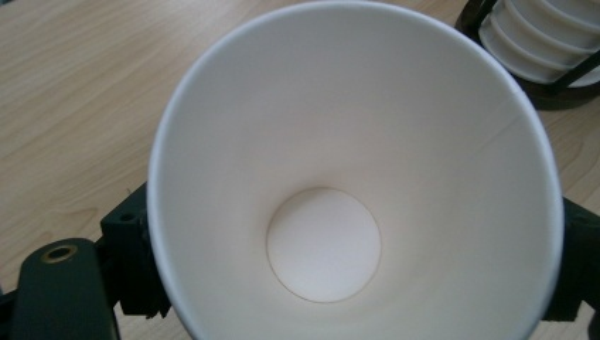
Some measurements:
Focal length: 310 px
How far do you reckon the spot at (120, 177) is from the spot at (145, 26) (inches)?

4.7 inches

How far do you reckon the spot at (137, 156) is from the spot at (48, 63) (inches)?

4.1 inches

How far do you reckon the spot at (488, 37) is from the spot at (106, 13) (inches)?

10.7 inches

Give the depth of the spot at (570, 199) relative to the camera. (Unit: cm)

17.6 centimetres

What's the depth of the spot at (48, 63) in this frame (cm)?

21.1 centimetres

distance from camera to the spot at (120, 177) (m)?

0.179 metres

